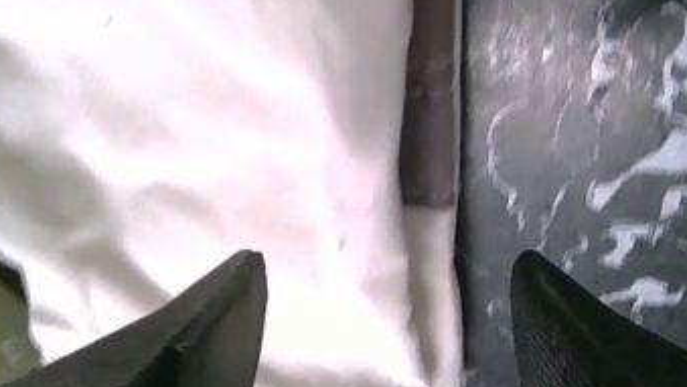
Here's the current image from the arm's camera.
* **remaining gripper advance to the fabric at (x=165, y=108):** 49 millimeters
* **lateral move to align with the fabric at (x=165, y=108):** Left 53 millimeters
